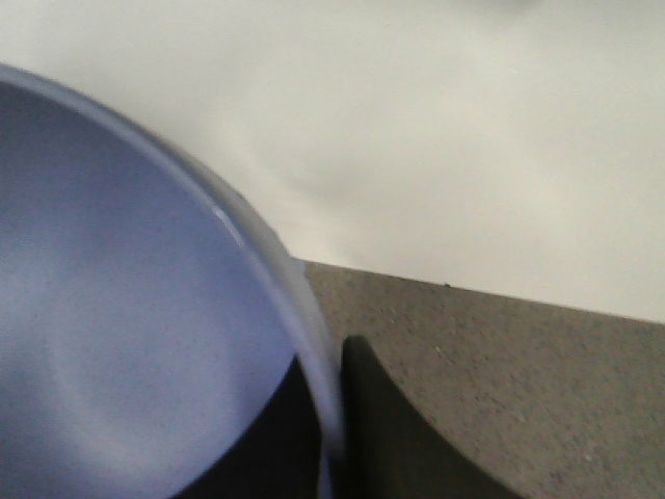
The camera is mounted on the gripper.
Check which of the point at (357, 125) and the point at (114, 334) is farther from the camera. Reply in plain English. I think the point at (357, 125).
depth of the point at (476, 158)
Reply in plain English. The camera is 31.7 cm from the point at (476, 158).
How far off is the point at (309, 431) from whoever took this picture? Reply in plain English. It's about 7.7 cm away.
